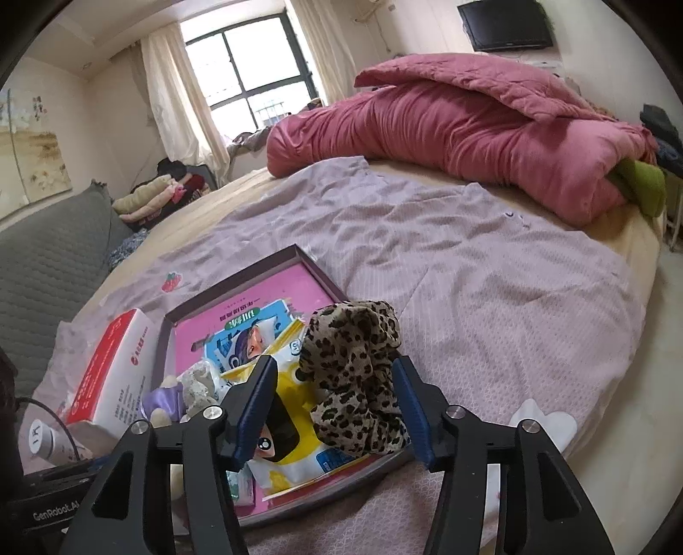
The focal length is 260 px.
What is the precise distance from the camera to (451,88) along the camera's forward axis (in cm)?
39.4

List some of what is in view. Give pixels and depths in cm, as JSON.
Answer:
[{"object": "rolled red quilt", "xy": [461, 136], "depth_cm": 39.5}, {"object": "leopard-print scrunchie", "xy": [354, 375], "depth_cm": 13.4}, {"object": "yellow snack bag", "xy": [281, 431], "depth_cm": 14.6}]

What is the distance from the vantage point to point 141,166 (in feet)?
6.333

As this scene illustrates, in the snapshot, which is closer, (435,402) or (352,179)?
(435,402)

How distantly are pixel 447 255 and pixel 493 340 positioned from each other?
0.408 ft

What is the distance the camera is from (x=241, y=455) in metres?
0.064

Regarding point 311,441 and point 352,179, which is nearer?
point 311,441

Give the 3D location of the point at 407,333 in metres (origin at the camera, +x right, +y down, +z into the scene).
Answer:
(0.058, 0.034, 0.211)

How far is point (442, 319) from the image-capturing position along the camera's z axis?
20.9cm

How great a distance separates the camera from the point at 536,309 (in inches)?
7.18

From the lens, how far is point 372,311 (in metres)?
0.136

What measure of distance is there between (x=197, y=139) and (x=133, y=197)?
3.548ft

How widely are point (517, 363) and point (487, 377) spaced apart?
0.092ft

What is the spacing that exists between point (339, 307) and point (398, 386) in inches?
2.00

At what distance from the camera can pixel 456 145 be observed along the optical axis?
1.373ft

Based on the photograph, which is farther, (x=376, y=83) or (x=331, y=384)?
(x=376, y=83)

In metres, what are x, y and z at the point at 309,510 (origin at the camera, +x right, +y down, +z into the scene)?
(-0.017, 0.136, 0.121)

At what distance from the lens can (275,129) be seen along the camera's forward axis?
3.153ft
